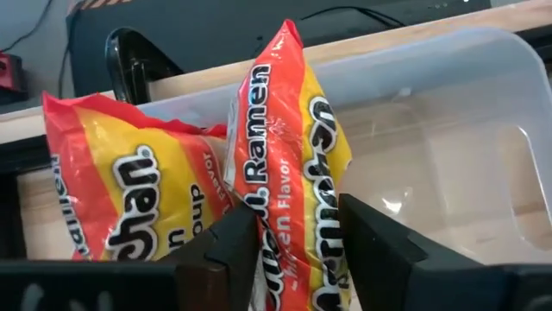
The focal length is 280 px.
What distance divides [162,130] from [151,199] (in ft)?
0.084

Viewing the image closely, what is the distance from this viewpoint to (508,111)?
0.187 m

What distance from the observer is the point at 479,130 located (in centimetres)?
18.7

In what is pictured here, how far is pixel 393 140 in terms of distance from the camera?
7.41 inches

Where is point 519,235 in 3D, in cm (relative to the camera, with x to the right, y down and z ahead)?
(16.0, 5.1, 18.3)

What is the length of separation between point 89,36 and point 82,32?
0.038 meters

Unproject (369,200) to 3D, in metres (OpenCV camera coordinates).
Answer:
(0.062, 0.029, 0.188)

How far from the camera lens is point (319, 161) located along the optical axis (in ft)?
0.297

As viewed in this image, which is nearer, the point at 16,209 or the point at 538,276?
the point at 538,276

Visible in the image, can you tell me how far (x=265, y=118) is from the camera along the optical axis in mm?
94

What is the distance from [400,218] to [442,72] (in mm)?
101

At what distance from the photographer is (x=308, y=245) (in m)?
0.085

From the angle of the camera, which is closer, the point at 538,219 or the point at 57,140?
the point at 57,140

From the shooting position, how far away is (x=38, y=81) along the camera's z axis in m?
1.102

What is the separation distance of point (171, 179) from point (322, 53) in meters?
0.143

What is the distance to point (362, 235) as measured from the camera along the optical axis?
0.081 metres

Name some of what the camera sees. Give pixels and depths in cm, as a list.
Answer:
- orange Maruchan packet [289,164]: 8.9 cm

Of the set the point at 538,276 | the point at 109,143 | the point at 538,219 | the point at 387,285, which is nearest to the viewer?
the point at 538,276
